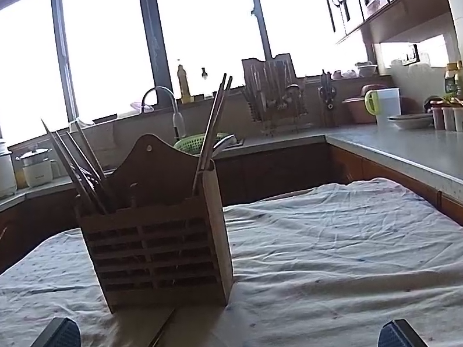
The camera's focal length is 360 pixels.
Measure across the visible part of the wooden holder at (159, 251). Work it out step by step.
Actual size ≈ 17.6 cm
Opposite edges: (138, 141), (165, 306)
Size in pixels = √((165 − 138)² + (306 − 141)²) = 167 px
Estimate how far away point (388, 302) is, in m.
0.29
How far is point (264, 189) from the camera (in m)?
1.46
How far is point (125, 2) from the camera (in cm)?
182.8
